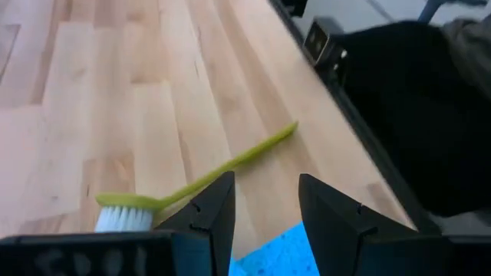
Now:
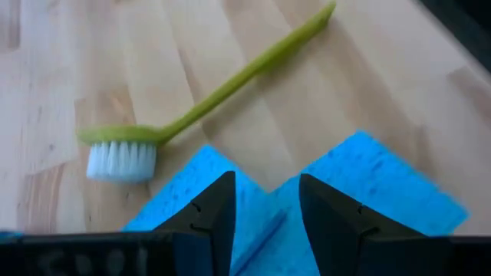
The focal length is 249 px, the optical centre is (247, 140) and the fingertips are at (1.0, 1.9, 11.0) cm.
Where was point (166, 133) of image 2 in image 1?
[162, 203]
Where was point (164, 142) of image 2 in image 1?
[159, 210]
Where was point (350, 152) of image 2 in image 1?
[297, 237]
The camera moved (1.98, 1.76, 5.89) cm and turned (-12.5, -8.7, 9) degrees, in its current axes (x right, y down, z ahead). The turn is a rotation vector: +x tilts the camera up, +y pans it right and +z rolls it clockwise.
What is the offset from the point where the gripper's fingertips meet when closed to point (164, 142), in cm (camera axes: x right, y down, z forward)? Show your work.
In image 1: (159, 210)
Lens distortion: small
With the camera's turn undone = (159, 210) rotated by (12.5, 8.7, -9) degrees = (209, 162)
Parallax in x = 209 − 164 = 45 px
Pixels from centre = 209 − 247 = -38 px
Depth = (focal length × move right − pixels from centre × move ahead) ÷ parallax = (249 × 1.98 − (-38) × 5.89) ÷ 45 = (493.02 − (-223.82)) ÷ 45 = 716.84 ÷ 45 = 15.9 cm
Right of the camera = (x − centre x) × depth ÷ focal length = (164 − 247) × 15.9 ÷ 249 = -5.3 cm
Down from the camera = (y − centre y) × depth ÷ focal length = (142 − 140) × 15.9 ÷ 249 = 0.1 cm
From the fingertips = (right, down, depth) − fingertips = (-5.3, 0.1, 15.9) − (1.0, 1.9, 11.0) = (-6.3, -1.8, 4.9) cm
Between the fingers? no
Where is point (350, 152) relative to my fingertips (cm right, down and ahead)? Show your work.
In image 1: (297, 237)
Lens distortion: small
With the camera's turn undone = (297, 237) rotated by (12.5, 8.7, -9) degrees = (344, 170)
Parallax in y = 170 − 152 = 18 px
Pixels from centre = 170 − 140 = 30 px
Depth = (focal length × move down − pixels from centre × move ahead) ÷ parallax = (249 × 1.76 − 30 × 5.89) ÷ 18 = (438.24 − 176.7) ÷ 18 = 261.54 ÷ 18 = 14.5 cm
Right of the camera = (x − centre x) × depth ÷ focal length = (350 − 247) × 14.5 ÷ 249 = 6.0 cm
Down from the camera = (y − centre y) × depth ÷ focal length = (152 − 140) × 14.5 ÷ 249 = 0.7 cm
From the fingertips = (right, down, depth) − fingertips = (6.0, 0.7, 14.5) − (1.0, 1.9, 11.0) = (5.0, -1.2, 3.5) cm
Between the fingers? no
